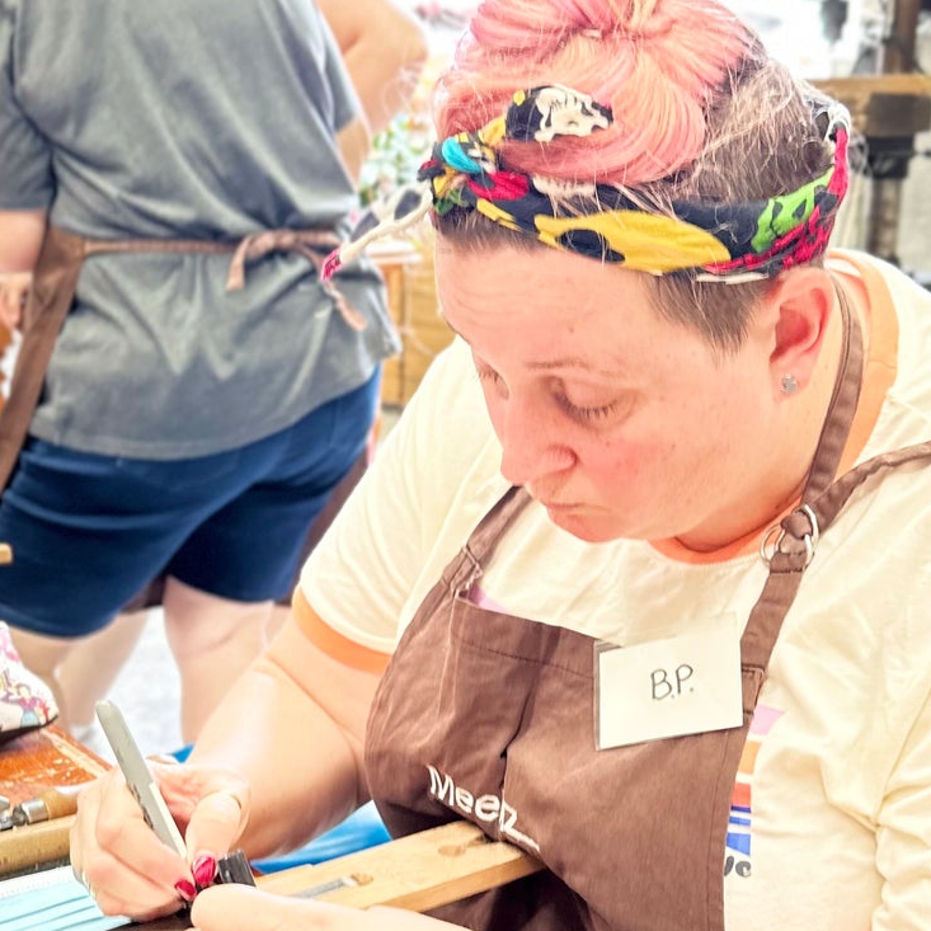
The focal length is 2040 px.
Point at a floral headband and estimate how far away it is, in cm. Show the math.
Position in the image: (603, 205)
Edges: (363, 214), (833, 214)
Span in pixels = 833 − 363 = 470 px
Real span ≈ 18.6 cm
Distance = focal length × real span ÷ span in pixels = 2040 × 18.6 ÷ 470 = 80.7 cm
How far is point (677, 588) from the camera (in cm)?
93.3
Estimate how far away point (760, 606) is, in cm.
88.4
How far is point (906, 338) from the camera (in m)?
0.919
